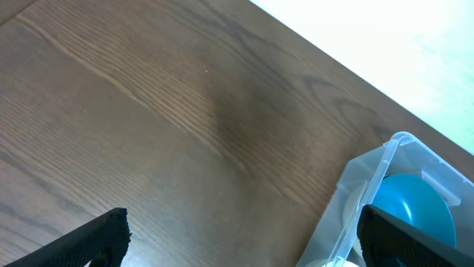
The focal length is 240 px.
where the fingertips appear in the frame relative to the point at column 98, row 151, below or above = below
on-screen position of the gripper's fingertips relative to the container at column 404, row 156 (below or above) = below
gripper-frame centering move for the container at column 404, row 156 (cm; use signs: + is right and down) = 28.3, 14.1
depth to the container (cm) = 40.6
